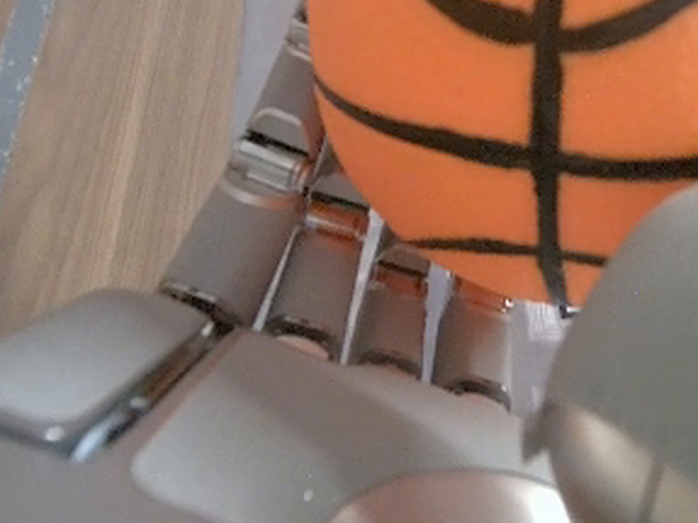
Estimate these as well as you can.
Assess if the spot at (412,492) is at a larger distance from the camera than the spot at (52,93).
1: Yes 2: No
Answer: 2: No
What is the distance between the spot at (412,492) and the spot at (15,295), measured point to point?
1: 22.1 centimeters 2: 12.5 centimeters 3: 7.0 centimeters
Answer: 1: 22.1 centimeters
depth of the spot at (52,283)
1: 26.0 centimeters 2: 11.4 centimeters 3: 17.2 centimeters
Answer: 1: 26.0 centimeters
Using depth, how far is the spot at (132,397) from the spot at (52,93)?
1: 15.7 centimeters 2: 10.6 centimeters 3: 23.4 centimeters 4: 34.7 centimeters
Answer: 3: 23.4 centimeters
Not the pixel distance, the real one: how far is the spot at (52,283) from the spot at (618,507)?
1: 26.1 centimeters 2: 51.9 centimeters
Answer: 1: 26.1 centimeters
